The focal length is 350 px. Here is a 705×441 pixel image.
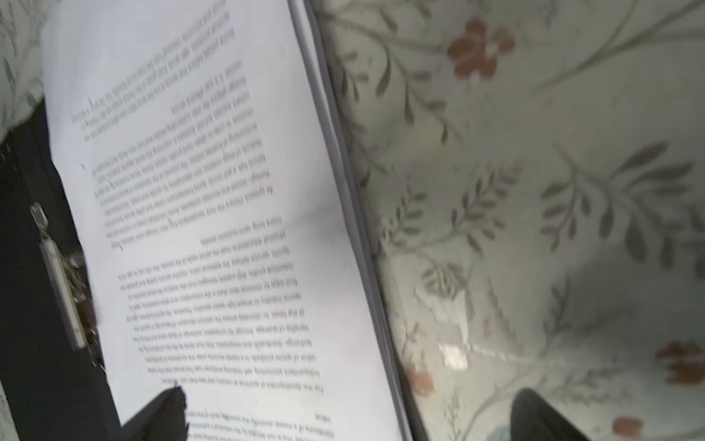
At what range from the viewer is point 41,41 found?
232 millimetres

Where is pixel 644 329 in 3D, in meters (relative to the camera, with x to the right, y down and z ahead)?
(0.085, 0.030, 0.102)

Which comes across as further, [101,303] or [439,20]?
[101,303]

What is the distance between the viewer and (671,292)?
0.098 metres

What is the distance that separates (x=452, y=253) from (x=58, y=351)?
335mm

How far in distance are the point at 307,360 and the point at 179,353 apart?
9.7cm

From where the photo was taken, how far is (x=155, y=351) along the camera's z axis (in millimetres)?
215

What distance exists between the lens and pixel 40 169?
259mm

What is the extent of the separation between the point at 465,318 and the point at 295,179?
0.084 metres

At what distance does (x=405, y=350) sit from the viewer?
0.461ft

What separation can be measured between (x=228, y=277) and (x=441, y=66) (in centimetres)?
13.2

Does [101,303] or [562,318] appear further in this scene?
[101,303]

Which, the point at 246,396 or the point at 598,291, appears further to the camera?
the point at 246,396

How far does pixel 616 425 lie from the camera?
0.360 feet

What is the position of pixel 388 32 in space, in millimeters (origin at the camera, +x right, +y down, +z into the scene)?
(13, -64, 124)

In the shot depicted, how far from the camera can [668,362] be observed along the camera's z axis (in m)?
0.101

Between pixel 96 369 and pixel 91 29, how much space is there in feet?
0.726

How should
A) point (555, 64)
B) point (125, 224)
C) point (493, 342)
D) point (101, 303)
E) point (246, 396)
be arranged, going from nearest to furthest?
point (555, 64) < point (493, 342) < point (246, 396) < point (125, 224) < point (101, 303)

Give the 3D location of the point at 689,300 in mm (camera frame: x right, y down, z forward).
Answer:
(93, 21, 97)

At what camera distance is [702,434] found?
0.328ft

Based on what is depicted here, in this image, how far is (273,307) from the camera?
6.37 inches

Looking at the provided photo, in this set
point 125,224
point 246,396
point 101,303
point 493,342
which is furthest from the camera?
point 101,303
